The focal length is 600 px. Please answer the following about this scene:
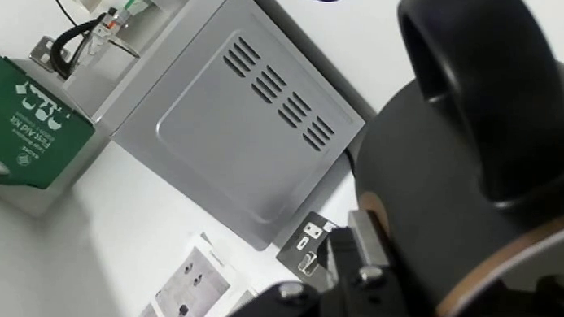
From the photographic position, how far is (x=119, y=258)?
1.01m

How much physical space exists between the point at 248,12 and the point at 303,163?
0.604 feet

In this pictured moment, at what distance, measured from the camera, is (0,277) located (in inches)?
40.07

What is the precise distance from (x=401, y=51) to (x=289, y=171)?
0.686ft

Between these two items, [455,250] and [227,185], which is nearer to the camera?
[455,250]

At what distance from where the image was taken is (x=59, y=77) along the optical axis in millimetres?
1370

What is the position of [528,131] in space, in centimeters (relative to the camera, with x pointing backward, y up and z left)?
(-11.5, 0.5, -4.8)

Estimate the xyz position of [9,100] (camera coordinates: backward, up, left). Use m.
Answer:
(-1.338, 0.130, 0.614)

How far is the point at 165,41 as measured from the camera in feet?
2.02

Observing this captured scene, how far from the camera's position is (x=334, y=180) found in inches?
28.48

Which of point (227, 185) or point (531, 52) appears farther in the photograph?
point (227, 185)

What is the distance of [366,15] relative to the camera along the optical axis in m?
0.54

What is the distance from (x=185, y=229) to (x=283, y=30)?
0.38m

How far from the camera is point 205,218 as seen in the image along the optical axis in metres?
0.90

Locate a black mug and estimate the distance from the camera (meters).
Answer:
(444,151), 0.144 meters

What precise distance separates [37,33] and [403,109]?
1.38 metres

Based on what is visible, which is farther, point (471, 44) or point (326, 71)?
point (326, 71)

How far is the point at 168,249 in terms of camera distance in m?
0.92
